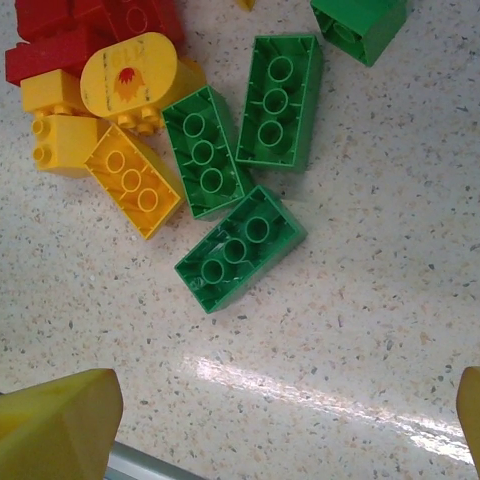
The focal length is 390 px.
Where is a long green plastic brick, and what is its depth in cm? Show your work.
Pixel: (286, 69)
Edge pixels: (247, 95), (315, 106)
Size in the image = √((315 - 247)² + (106 - 95)²) = 69 px
Physical size ≈ 3.5 cm
Distance = focal length · physical size / size in the image = 390 · 3.5 / 69 = 19.8 cm
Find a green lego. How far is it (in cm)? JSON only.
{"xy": [199, 125], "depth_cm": 21.3}
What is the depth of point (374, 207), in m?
0.196
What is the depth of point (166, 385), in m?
0.232
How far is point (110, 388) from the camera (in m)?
0.089
